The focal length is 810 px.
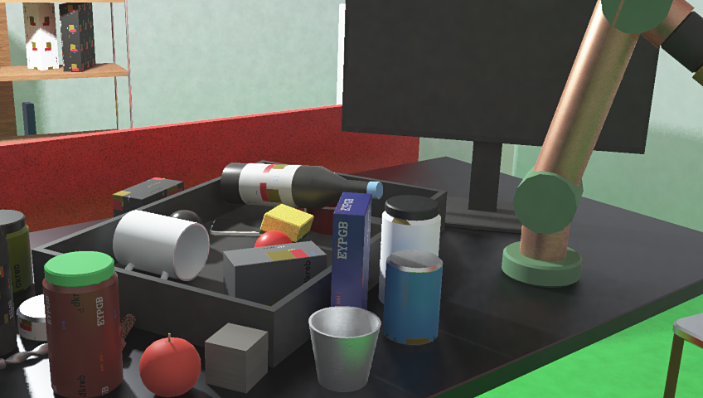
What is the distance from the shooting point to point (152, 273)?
4.122 feet

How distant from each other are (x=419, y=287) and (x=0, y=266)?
1.680ft

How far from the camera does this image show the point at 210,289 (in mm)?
1204

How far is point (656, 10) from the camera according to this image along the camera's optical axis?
3.674 ft

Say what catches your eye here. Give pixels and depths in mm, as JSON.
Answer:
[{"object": "block", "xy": [236, 357], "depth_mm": 926}, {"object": "bottle", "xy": [289, 186], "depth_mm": 1409}]

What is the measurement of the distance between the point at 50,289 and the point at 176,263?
39.0cm

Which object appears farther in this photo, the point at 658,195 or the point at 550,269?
the point at 658,195

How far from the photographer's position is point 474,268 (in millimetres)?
1329

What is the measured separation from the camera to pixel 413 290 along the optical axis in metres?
1.032

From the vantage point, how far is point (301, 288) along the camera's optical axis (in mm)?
1039

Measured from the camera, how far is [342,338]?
35.84 inches

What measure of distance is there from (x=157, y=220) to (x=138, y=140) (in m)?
0.466

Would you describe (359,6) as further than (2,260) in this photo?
Yes

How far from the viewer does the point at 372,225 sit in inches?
59.28

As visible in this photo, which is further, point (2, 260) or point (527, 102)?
point (527, 102)

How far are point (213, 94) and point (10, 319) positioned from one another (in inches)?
154.75

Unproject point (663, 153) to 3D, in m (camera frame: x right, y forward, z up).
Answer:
(1.568, 4.071, 0.227)

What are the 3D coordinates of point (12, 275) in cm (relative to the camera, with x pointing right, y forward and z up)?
(-48.5, 115.6, -10.9)
